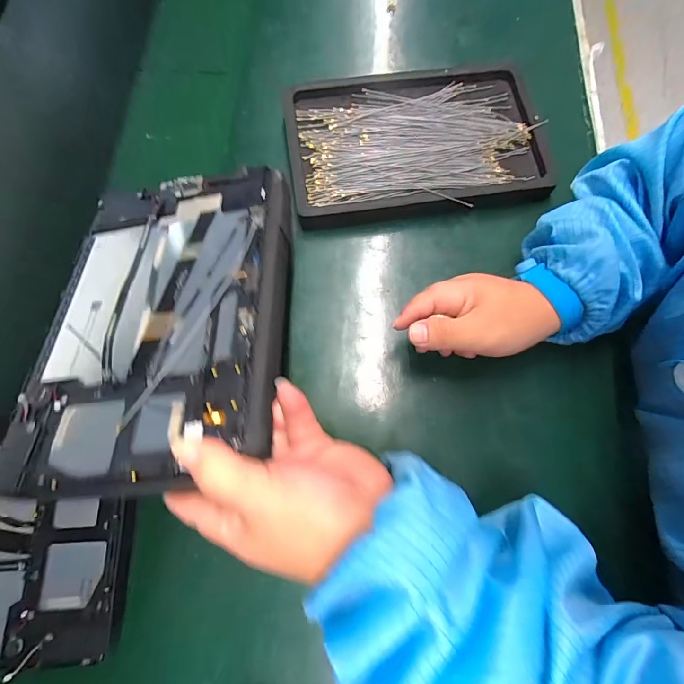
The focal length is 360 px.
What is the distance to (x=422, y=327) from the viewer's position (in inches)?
10.01

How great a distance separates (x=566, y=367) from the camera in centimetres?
29.0

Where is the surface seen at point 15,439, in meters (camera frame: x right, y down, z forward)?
(-0.188, 0.057, 0.222)

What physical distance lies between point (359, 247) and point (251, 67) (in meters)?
0.256

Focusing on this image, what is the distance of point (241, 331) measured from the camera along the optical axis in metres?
0.229

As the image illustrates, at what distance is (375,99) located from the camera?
37.3cm

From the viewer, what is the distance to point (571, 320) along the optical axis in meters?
0.264

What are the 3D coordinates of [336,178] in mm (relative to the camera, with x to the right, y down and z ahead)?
(-4, -153, 349)

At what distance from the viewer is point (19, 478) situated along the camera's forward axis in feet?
0.687

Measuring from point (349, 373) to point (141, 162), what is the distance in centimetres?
33.2

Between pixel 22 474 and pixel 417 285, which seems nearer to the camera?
pixel 22 474

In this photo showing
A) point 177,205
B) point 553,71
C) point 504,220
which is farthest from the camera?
point 553,71

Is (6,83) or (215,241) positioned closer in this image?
(215,241)

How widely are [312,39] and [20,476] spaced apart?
1.599 feet

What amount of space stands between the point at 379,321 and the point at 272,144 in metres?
0.224

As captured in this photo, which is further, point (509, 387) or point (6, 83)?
point (6, 83)

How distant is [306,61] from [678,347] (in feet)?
1.472

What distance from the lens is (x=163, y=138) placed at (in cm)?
40.6

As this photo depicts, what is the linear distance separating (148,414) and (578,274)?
0.292 meters

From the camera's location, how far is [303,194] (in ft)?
1.147

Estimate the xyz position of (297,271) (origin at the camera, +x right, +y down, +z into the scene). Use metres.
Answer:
(-0.038, -0.063, 0.335)

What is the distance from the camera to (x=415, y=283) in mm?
335

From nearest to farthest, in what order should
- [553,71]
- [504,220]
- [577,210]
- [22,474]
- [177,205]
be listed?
1. [22,474]
2. [577,210]
3. [177,205]
4. [504,220]
5. [553,71]
